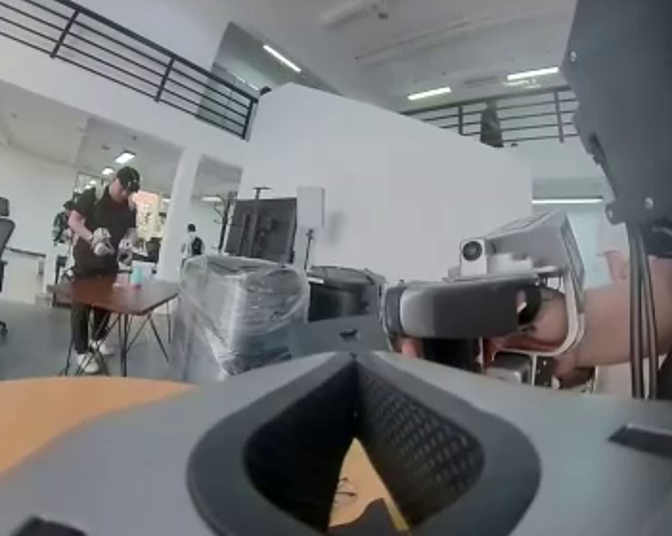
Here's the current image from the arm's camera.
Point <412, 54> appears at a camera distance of 274.3 in.
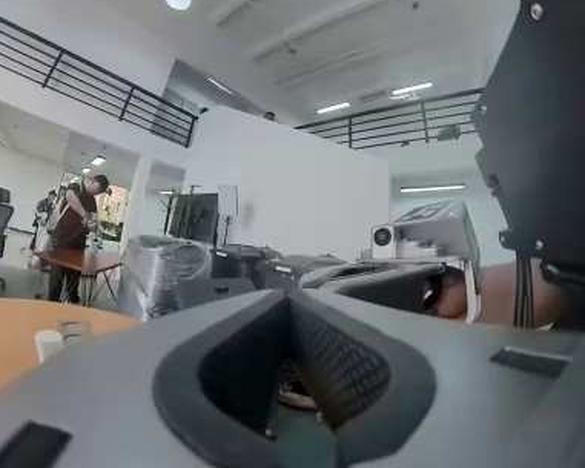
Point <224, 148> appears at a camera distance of 198.0 in.
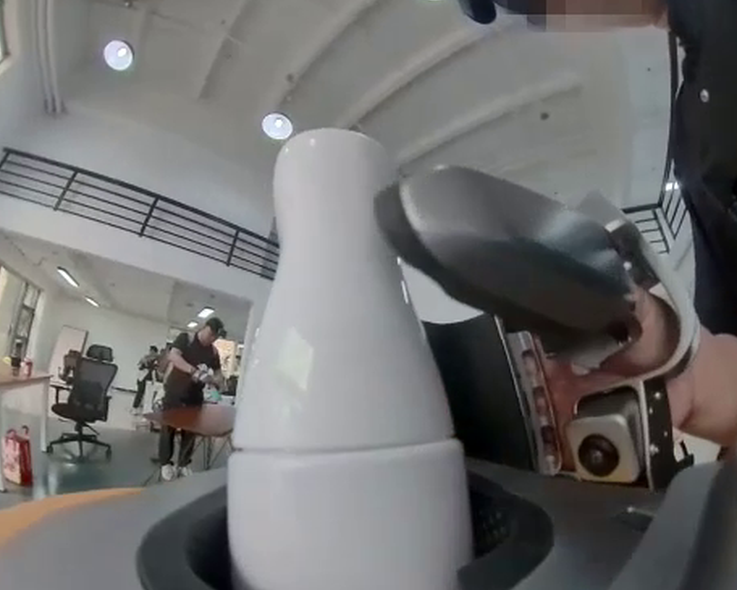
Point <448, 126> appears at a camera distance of 231.3 in.
